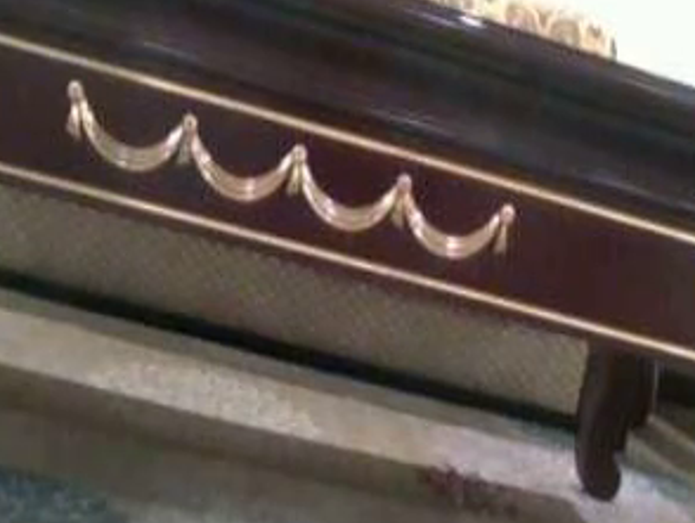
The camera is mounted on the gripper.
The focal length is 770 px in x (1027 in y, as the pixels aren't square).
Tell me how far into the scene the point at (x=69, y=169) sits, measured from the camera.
745 mm
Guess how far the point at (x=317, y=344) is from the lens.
1938 mm
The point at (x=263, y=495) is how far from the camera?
1117 mm
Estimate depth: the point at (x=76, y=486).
980 mm
